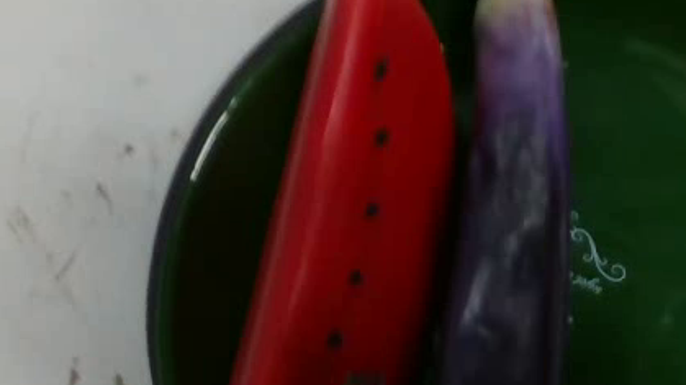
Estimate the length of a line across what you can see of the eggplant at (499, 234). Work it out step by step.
Actual span ≈ 2.8 cm
Edges: (461, 231), (567, 242)
Span in the image = √((567 - 461)² + (242 - 231)²) = 107 px
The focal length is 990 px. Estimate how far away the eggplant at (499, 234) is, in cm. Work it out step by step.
Distance from the camera = focal length · actual span / span in the image = 990 · 2.8 / 107 = 25.9 cm
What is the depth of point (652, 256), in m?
0.301
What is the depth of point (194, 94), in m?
0.324
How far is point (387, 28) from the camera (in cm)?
24.5
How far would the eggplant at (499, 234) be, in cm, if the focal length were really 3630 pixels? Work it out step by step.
Distance from the camera = focal length · actual span / span in the image = 3630 · 2.8 / 107 = 95.0 cm
